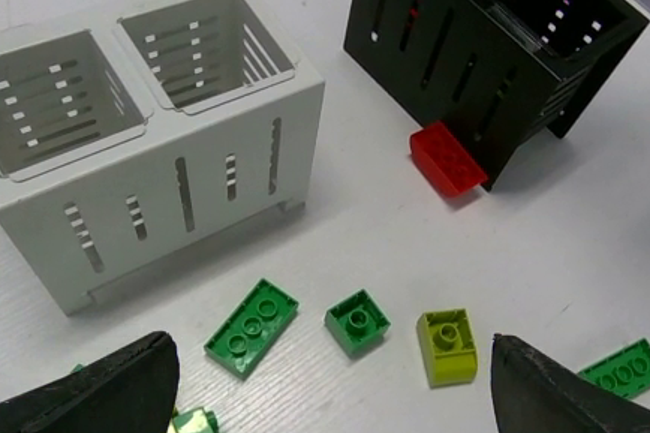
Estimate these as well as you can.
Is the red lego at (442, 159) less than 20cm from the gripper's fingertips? no
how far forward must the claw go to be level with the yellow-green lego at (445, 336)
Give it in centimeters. about 15.4cm
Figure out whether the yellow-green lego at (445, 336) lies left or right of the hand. right
